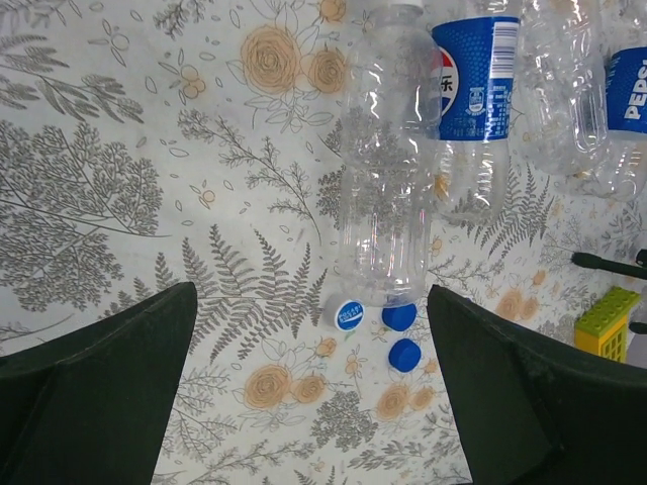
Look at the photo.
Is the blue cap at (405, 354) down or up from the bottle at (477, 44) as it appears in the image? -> down
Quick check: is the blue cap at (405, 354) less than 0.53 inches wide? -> no
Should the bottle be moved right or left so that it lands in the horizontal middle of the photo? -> left
